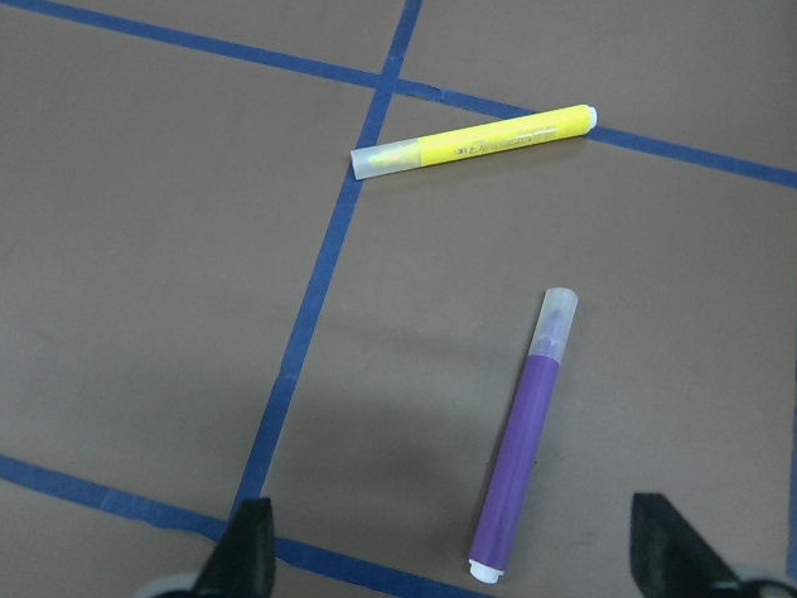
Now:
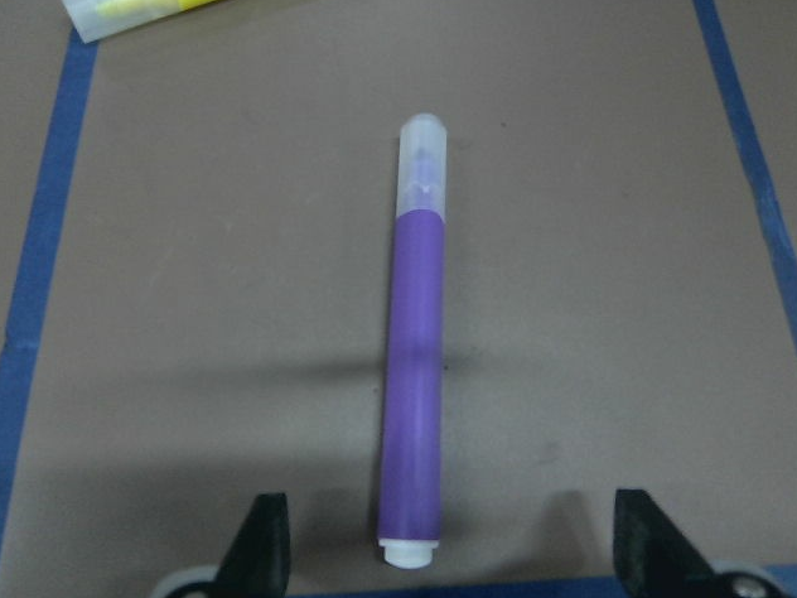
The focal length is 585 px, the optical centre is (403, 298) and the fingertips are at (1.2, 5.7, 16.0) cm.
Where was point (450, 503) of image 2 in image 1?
[516, 552]
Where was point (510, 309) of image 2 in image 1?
[588, 434]
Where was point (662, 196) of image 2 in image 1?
[724, 380]
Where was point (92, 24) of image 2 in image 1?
[364, 169]
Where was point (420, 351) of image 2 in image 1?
[523, 445]
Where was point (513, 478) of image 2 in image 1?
[561, 548]
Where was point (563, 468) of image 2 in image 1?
[594, 550]
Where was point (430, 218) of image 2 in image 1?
[550, 364]
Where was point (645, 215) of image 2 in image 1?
[705, 391]
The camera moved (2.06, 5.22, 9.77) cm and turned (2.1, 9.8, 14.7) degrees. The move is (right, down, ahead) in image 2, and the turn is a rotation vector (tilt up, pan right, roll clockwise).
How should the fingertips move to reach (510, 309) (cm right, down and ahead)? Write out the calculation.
In image 1: (588, 434)
Lens distortion: small
Without the rotation = (588, 434) rotated by (-2.1, -9.8, -14.7) degrees = (514, 413)
Parallax in y = 413 - 309 = 104 px
Pixels from centre = 413 - 298 = 115 px
Depth = (focal length * move down - pixels from centre * move ahead) / parallax = (585 * 5.22 - 115 * 9.77) / 104 = (3053.7 - 1123.55) / 104 = 1930.15 / 104 = 18.6 cm
Right of the camera = (x - centre x) * depth / focal length = (510 - 403) * 18.6 / 585 = 3.4 cm
Down from the camera = (y - centre y) * depth / focal length = (309 - 298) * 18.6 / 585 = 0.3 cm
From the fingertips = (right, down, depth) - fingertips = (3.4, 0.3, 18.6) - (1.2, 5.7, 16.0) = (2.2, -5.4, 2.6) cm
If I closed now, would that point be between the fingertips? no
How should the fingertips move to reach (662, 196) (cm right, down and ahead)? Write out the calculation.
In image 1: (724, 380)
Lens distortion: small
Without the rotation = (724, 380) rotated by (-2.1, -9.8, -14.7) degrees = (617, 329)
Parallax in y = 329 - 196 = 133 px
Pixels from centre = 329 - 298 = 31 px
Depth = (focal length * move down - pixels from centre * move ahead) / parallax = (585 * 5.22 - 31 * 9.77) / 133 = (3053.7 - 302.87) / 133 = 2750.83 / 133 = 20.7 cm
Right of the camera = (x - centre x) * depth / focal length = (662 - 403) * 20.7 / 585 = 9.2 cm
Down from the camera = (y - centre y) * depth / focal length = (196 - 298) * 20.7 / 585 = -3.6 cm
From the fingertips = (right, down, depth) - fingertips = (9.2, -3.6, 20.7) - (1.2, 5.7, 16.0) = (8.0, -9.3, 4.7) cm
If I closed now, would that point be between the fingertips? no
